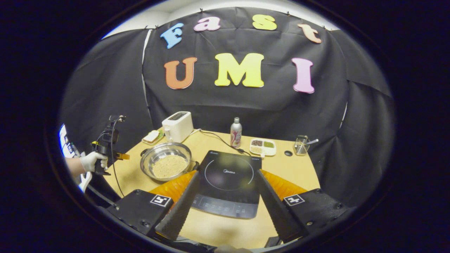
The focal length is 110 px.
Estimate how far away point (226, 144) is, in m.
0.724
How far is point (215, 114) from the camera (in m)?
0.885
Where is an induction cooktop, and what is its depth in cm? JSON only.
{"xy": [228, 182], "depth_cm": 37.6}
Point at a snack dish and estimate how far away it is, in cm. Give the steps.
Position in the image: (263, 147)
Edge pixels: (249, 146), (276, 149)
Span in pixels = sqrt((276 - 249)^2 + (149 - 146)^2) = 27 px
Physical span: about 16.1 cm
Depth = focal length * physical span / span in pixels = 110 * 16.1 / 27 = 65.6 cm
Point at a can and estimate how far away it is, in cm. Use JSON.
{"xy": [236, 132], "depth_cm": 62.0}
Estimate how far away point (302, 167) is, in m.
0.478
